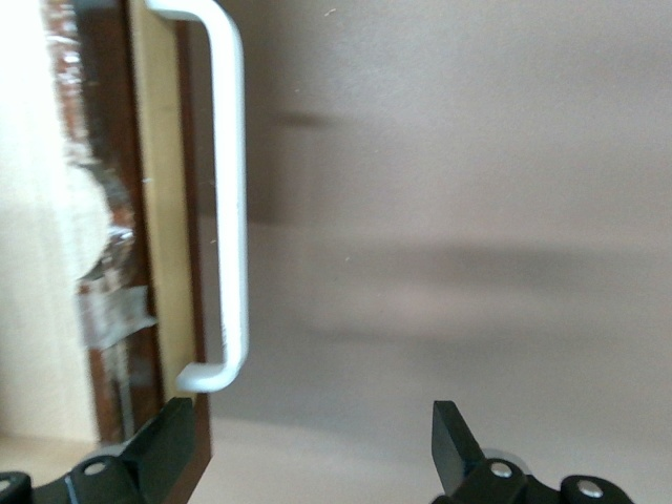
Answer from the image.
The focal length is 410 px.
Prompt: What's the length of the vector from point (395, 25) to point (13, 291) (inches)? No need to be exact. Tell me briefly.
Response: Point (13, 291) lies at a distance from point (395, 25) of about 11 in.

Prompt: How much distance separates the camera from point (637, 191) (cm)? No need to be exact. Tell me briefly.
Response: From the lens, point (637, 191) is about 28 cm away.

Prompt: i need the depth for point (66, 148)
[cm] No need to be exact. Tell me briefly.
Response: In camera coordinates, point (66, 148) has a depth of 13 cm.

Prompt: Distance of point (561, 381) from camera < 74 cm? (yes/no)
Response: yes

